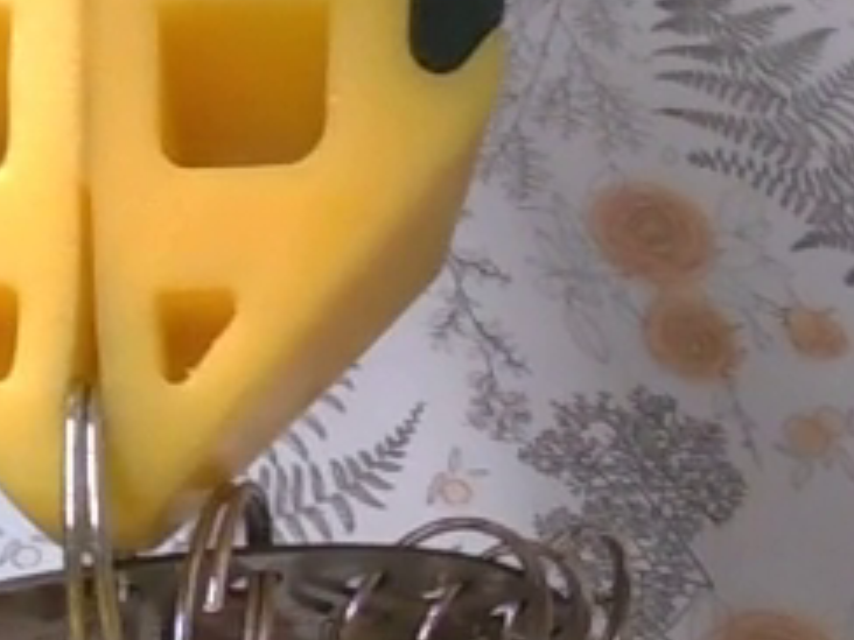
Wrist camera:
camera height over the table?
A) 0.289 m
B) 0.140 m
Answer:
A
